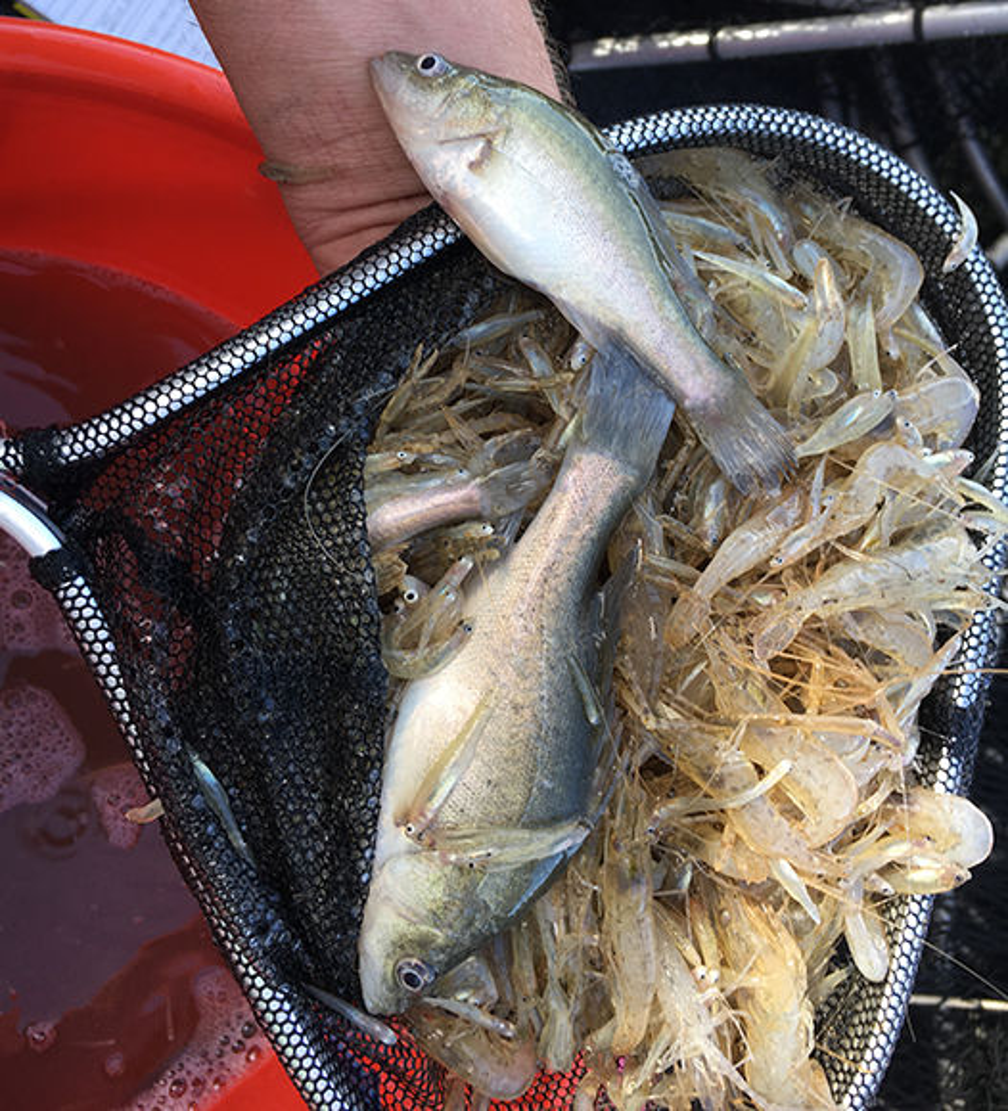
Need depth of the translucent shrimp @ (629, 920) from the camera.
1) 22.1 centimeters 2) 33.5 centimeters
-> 2
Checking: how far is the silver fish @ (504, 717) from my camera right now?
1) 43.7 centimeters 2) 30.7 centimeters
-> 2
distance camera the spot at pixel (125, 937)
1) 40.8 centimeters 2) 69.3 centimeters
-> 1
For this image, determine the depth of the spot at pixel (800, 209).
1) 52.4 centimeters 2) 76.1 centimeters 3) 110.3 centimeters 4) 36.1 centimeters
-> 4
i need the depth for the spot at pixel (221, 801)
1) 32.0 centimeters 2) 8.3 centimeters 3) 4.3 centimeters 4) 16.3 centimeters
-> 1
